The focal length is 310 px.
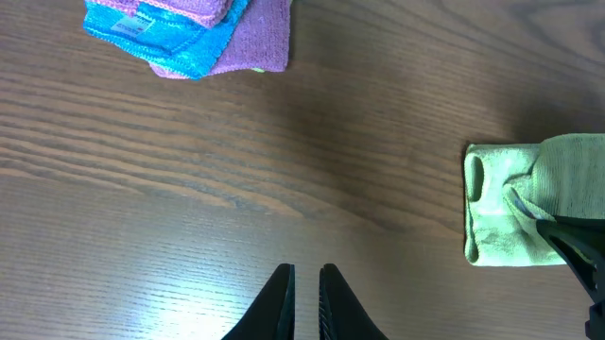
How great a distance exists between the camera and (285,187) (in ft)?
0.893

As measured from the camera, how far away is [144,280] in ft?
0.810

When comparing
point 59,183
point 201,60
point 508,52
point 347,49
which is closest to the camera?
point 201,60

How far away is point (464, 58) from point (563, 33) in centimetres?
13.0

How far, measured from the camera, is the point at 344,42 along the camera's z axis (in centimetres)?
29.5

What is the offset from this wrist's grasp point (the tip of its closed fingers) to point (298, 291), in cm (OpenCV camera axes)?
(-0.4, 7.1, 17.0)

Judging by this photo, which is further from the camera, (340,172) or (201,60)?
(340,172)

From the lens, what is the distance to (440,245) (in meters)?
0.290

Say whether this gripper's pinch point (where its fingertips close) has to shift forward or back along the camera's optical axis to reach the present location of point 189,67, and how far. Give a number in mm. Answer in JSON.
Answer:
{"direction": "forward", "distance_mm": 119}

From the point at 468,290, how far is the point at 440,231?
0.062m

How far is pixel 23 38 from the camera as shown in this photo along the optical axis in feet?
0.823

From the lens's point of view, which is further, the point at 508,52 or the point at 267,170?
the point at 508,52

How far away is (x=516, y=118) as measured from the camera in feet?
1.039

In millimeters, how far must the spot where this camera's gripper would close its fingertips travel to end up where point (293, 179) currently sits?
181

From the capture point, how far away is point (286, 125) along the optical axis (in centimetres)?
27.8

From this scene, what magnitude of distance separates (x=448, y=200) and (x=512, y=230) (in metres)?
0.066

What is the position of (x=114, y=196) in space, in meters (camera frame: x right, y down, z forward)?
(-0.155, 0.021, 0.250)

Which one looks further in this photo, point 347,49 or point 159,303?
point 347,49

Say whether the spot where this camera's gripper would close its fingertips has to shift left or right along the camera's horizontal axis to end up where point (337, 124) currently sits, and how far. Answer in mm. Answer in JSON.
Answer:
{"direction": "right", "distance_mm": 32}

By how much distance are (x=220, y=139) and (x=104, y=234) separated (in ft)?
0.396

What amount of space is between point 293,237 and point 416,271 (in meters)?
0.119

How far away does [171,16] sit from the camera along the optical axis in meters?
0.209

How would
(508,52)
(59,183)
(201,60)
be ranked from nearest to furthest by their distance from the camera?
(201,60) < (59,183) < (508,52)

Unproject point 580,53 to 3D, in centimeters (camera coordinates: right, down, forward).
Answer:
(30.8, -13.1, 33.8)

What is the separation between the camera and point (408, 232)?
0.938 ft

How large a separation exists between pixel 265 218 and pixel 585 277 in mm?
253

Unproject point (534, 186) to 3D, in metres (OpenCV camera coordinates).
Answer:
(0.214, 0.015, 0.282)
